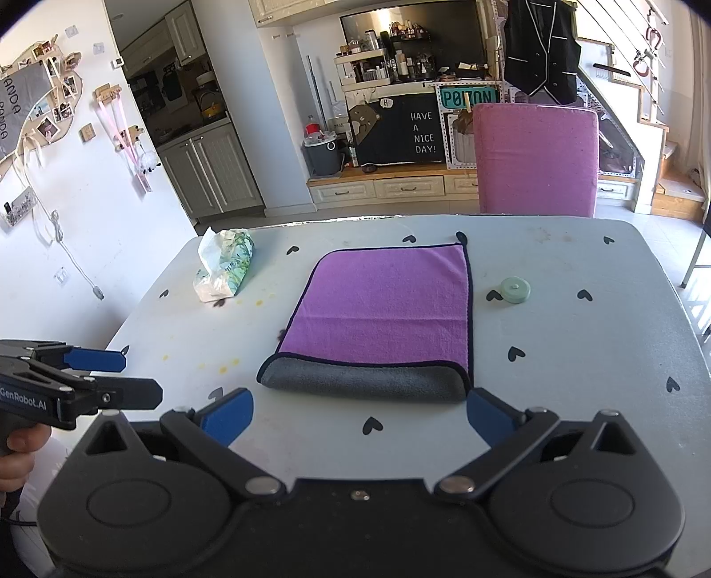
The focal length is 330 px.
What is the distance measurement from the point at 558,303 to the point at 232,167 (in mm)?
2637

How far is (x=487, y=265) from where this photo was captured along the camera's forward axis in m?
0.560

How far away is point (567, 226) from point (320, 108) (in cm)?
234.5

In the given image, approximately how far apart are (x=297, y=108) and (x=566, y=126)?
6.050 feet

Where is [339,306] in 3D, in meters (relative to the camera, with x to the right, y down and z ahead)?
(-0.040, -0.004, 0.560)

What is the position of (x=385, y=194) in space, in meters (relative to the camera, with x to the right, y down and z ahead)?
(0.164, -0.816, 2.277)

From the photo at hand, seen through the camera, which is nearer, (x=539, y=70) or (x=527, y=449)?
(x=527, y=449)

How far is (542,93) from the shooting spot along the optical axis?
55.64 inches

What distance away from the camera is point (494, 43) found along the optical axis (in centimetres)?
140.6

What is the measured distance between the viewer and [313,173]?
240.3cm

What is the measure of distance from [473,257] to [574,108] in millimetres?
1628

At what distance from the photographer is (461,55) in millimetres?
1728

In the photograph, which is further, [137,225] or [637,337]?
[137,225]

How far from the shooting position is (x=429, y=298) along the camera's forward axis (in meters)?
0.528

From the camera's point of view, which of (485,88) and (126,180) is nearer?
(126,180)

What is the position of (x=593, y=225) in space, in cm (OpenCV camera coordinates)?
(50.1, -18.0, 57.5)

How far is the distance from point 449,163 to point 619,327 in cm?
189.6

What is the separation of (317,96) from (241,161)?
0.799 meters

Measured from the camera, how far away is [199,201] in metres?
2.700

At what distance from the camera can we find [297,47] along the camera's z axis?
1.940 meters

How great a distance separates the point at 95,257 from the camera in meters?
0.918

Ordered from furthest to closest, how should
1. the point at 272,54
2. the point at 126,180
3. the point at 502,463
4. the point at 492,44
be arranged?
the point at 272,54 → the point at 492,44 → the point at 126,180 → the point at 502,463

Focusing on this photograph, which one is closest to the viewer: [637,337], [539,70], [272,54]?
[637,337]
